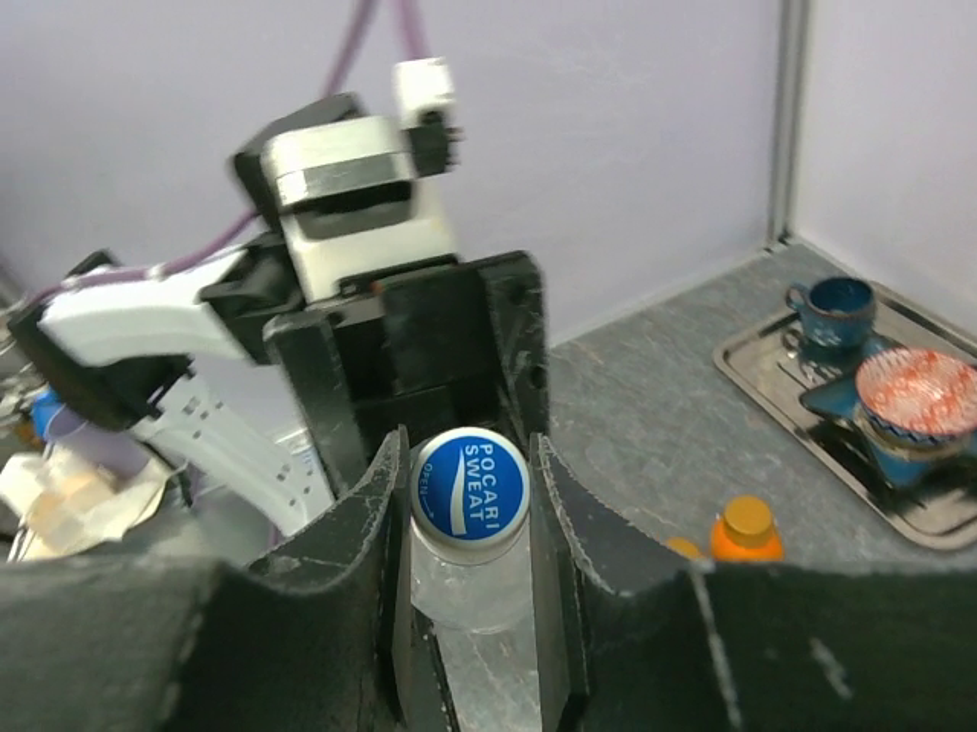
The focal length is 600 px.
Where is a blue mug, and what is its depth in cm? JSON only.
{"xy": [835, 308], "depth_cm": 76.2}
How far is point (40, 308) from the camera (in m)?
0.417
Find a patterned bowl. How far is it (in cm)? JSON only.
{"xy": [918, 392], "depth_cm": 65.2}
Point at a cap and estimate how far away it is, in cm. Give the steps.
Location: (469, 476)
Edge pixels: (470, 427), (470, 563)
Size in the image = 563 − 427 = 136 px
Real size ≈ 3.1 cm
Distance = focal length × real size / size in the image = 600 × 3.1 / 136 = 13.7 cm
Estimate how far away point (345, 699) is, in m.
0.062
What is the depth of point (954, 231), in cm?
69.4
